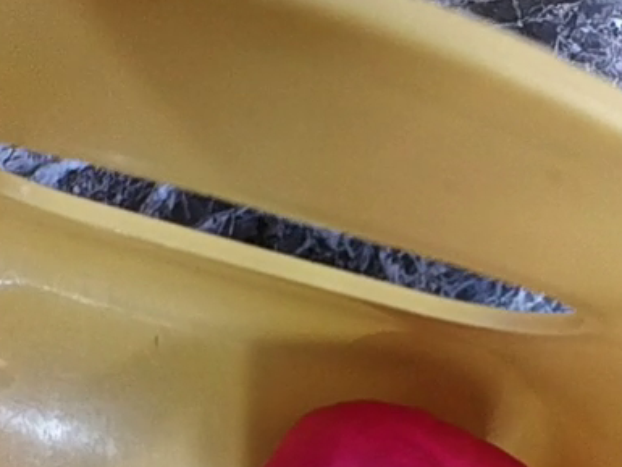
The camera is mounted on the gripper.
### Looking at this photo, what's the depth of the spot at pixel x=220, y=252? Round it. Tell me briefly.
8 cm, roughly.

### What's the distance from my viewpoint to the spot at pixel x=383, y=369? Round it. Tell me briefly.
Estimated at 14 cm.

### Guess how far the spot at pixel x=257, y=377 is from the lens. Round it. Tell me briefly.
13 cm from the camera.

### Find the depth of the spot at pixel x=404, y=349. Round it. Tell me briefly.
Close to 13 cm.

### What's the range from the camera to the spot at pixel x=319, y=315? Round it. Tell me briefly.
That's 13 cm.

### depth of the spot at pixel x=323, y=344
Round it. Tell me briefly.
That's 13 cm.

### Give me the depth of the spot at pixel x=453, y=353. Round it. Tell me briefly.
Around 13 cm.

